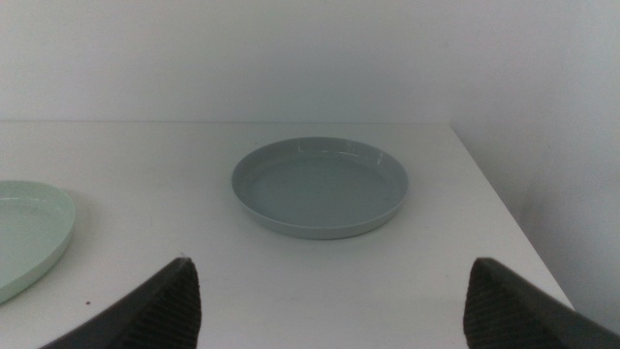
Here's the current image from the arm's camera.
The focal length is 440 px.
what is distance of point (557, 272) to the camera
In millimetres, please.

594

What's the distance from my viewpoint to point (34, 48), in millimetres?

589

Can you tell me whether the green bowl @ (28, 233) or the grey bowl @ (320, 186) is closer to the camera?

green bowl

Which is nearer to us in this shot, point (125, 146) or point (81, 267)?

point (81, 267)

